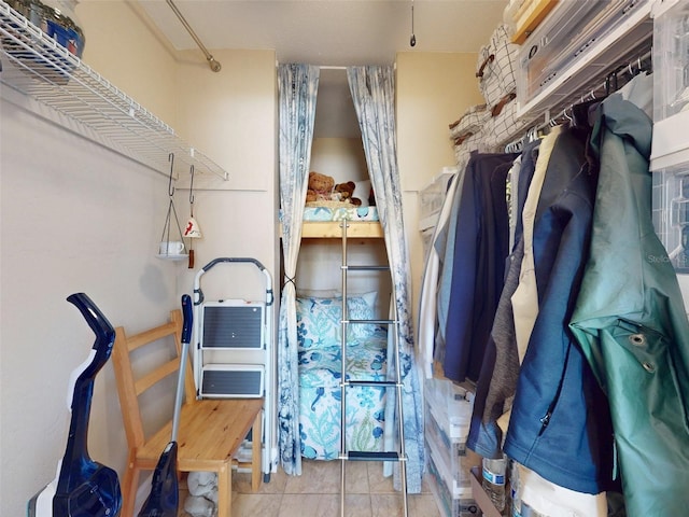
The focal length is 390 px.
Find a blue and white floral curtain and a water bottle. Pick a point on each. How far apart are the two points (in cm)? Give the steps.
Blue and white floral curtain: at (389, 211), depth ~ 185.0 cm
Water bottle: at (495, 480), depth ~ 114.0 cm
Offset in the image plane ~ 91.0 cm
Depth offset = 185.0 - 114.0 = 71.0 cm
Straight-line distance = sqrt(offset in the image plane**2 + depth offset**2) = sqrt(91.0**2 + 71.0**2) = 115.4 cm
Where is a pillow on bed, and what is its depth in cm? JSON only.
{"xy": [329, 319], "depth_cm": 222.3}
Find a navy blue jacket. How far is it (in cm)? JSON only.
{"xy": [552, 351], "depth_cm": 75.7}
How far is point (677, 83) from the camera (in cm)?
73.0
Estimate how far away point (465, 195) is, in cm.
118.0
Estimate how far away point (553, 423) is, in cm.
75.2
